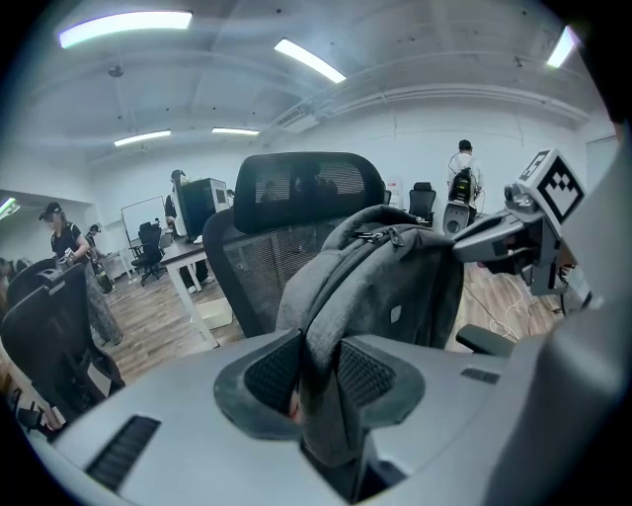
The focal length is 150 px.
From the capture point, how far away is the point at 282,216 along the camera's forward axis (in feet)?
1.02

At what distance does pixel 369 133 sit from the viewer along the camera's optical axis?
2.57 meters

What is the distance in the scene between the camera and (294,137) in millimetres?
3938

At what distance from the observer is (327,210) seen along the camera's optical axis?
0.35 metres

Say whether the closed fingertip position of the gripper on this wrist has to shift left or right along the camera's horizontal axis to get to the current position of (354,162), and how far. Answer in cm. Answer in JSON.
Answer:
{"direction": "right", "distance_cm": 8.8}

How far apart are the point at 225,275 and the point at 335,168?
1.153 feet

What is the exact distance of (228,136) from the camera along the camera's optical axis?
359.5 cm

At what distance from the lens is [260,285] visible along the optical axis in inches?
12.49

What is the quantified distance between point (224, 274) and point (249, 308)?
9.3 centimetres

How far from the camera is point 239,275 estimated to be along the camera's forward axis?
303 millimetres

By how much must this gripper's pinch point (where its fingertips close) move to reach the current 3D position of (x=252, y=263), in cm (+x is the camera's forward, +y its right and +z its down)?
(20.1, -14.7, -3.3)

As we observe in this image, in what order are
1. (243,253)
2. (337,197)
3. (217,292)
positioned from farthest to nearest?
(217,292), (337,197), (243,253)

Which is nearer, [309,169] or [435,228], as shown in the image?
[309,169]

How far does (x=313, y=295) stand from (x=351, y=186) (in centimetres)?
32.2

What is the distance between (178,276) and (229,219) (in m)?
0.78

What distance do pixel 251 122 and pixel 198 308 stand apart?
4.84 metres

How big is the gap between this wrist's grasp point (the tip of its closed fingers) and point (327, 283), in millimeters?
32

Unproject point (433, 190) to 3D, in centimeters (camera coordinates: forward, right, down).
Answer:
(215.9, 211.1, -115.2)

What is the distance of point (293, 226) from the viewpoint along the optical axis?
1.106 feet

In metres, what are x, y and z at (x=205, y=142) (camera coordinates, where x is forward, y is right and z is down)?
(3.286, -3.336, -3.388)

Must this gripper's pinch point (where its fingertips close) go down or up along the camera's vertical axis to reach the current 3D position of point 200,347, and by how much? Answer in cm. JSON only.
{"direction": "down", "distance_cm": 71.3}

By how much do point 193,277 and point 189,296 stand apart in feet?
3.95

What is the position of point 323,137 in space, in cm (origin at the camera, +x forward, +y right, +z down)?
(332.8, 20.1, -305.0)

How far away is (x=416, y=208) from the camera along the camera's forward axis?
2.25 metres

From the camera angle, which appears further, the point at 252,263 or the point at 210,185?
the point at 210,185

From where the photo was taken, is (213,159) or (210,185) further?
(213,159)

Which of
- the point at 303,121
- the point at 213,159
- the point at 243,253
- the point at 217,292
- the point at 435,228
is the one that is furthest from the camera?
the point at 213,159
